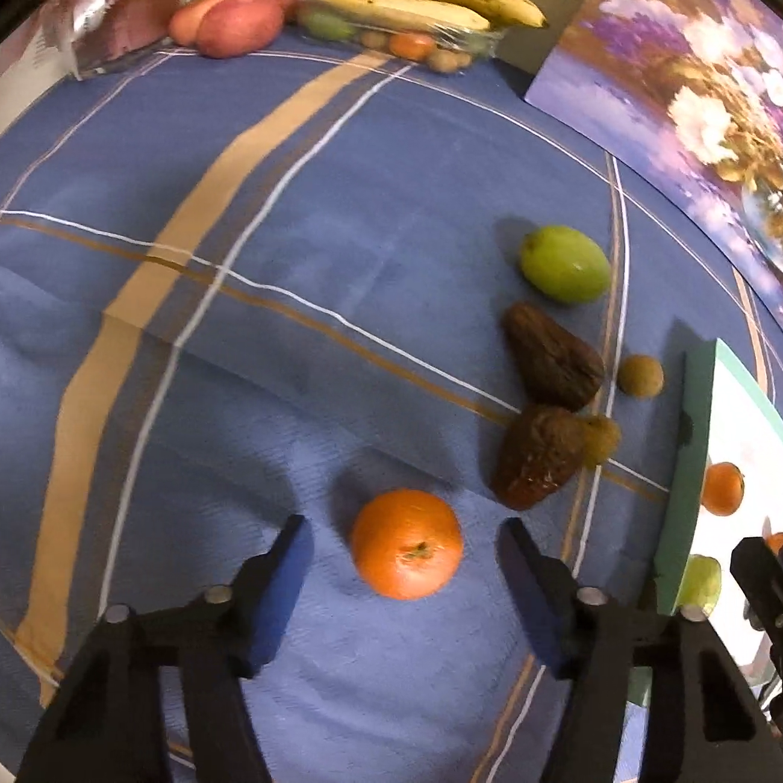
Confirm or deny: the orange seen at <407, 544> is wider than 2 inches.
no
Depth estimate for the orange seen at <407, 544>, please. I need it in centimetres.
11 centimetres
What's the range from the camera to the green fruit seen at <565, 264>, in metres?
0.15 metres
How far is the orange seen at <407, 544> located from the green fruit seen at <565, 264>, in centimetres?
14 centimetres
